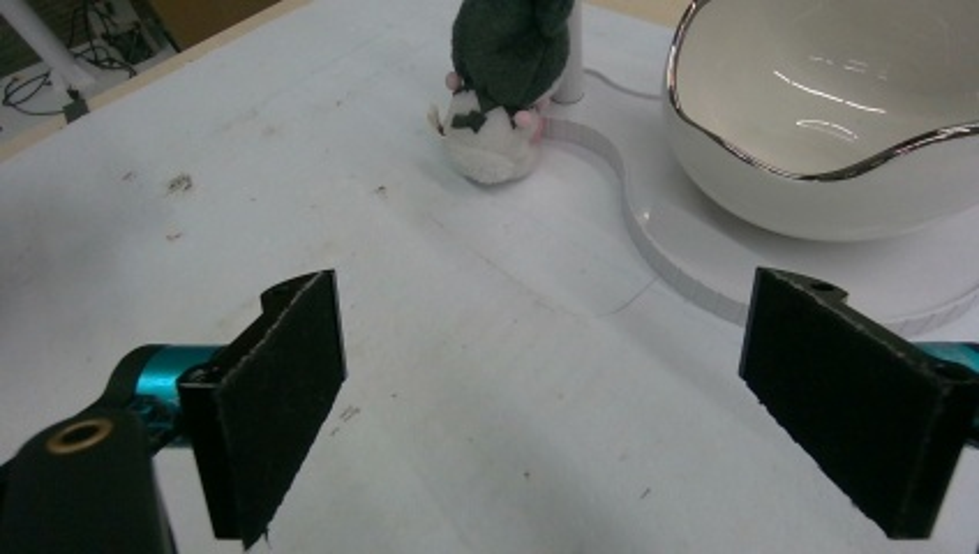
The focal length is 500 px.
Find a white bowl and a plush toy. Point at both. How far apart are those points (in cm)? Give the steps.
White bowl: at (820, 109), depth ~ 24.4 cm
Plush toy: at (511, 47), depth ~ 23.5 cm
Gap across the image ~ 15.4 cm
Depth gap = 24.4 - 23.5 = 0.9 cm
Distance = sqrt(gap across the image**2 + depth gap**2) = sqrt(15.4**2 + 0.9**2) = 15.4 cm
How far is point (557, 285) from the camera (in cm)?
24.4
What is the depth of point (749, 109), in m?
0.26
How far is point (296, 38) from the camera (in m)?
0.47
